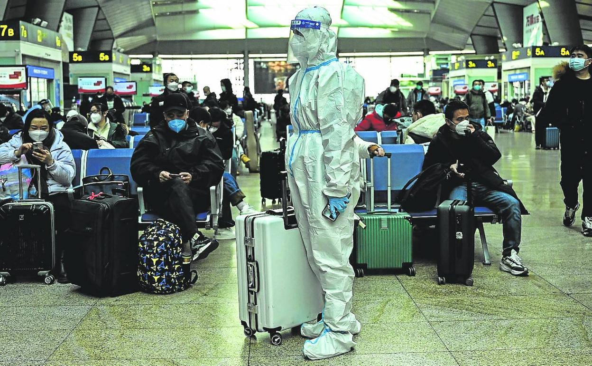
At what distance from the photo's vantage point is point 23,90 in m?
18.8

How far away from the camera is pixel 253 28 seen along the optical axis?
56.6 m

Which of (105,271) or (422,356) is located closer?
(422,356)

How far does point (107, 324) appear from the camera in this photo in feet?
13.8

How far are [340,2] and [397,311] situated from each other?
158ft

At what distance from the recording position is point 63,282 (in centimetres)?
530

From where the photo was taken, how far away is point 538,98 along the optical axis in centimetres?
2127

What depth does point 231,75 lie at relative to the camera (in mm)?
60812

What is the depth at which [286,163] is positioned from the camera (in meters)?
3.72

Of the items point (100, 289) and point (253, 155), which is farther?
point (253, 155)

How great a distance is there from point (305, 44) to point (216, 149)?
8.00 ft

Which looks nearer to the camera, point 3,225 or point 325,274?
point 325,274

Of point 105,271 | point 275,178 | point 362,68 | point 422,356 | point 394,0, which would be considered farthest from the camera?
point 362,68

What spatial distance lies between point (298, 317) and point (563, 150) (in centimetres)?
438

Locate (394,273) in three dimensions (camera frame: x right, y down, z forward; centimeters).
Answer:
(77, 70, 542)

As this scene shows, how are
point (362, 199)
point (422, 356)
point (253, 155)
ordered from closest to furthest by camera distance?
point (422, 356) → point (362, 199) → point (253, 155)

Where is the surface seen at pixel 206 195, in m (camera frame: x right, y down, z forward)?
(-0.74, 0.10, 5.73)

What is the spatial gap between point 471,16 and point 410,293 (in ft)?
148

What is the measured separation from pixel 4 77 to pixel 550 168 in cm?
1319

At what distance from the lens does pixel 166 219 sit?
18.2 ft

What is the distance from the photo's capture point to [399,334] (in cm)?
392

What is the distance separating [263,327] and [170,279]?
1341mm

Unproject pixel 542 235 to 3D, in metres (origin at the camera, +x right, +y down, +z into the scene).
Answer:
(2.40, 0.51, 6.82)
